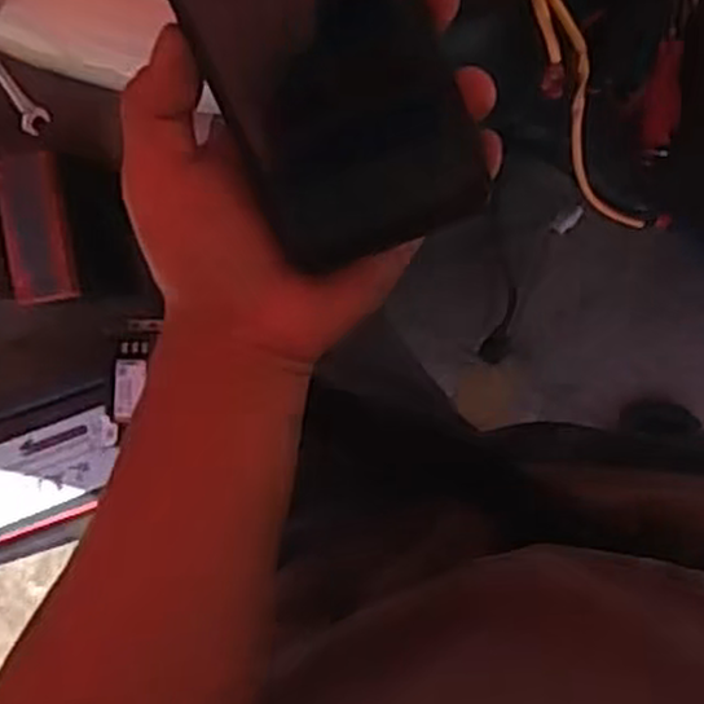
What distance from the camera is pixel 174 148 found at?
0.333 m

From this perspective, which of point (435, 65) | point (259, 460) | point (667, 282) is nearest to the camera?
point (435, 65)

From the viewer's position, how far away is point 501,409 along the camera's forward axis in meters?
1.121

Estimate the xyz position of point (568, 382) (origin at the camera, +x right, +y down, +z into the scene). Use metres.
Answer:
(0.264, 0.037, 1.139)

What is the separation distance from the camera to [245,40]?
32.6 centimetres

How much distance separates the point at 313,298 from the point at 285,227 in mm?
28

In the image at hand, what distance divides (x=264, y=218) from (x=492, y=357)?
80.7 cm

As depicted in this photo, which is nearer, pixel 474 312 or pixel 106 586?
pixel 106 586

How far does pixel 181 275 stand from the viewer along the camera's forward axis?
34.5cm

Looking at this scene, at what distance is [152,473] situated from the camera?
34.9 centimetres

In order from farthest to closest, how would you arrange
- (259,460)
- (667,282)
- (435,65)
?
1. (667,282)
2. (259,460)
3. (435,65)

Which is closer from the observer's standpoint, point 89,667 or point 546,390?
point 89,667

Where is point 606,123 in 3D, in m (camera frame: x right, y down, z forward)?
(0.256, -0.232, 0.928)

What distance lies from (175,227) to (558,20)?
498mm

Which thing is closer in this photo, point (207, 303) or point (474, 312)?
point (207, 303)

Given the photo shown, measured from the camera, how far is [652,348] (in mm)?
1129

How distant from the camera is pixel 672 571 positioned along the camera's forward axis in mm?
384

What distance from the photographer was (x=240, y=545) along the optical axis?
35.4cm

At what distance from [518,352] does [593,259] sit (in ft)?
0.462

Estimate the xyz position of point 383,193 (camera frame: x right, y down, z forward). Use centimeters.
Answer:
(1.2, -5.7, 34.0)

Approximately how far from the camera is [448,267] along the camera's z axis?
1.162 meters

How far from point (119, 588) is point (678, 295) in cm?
90.0

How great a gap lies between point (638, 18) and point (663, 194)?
258 millimetres
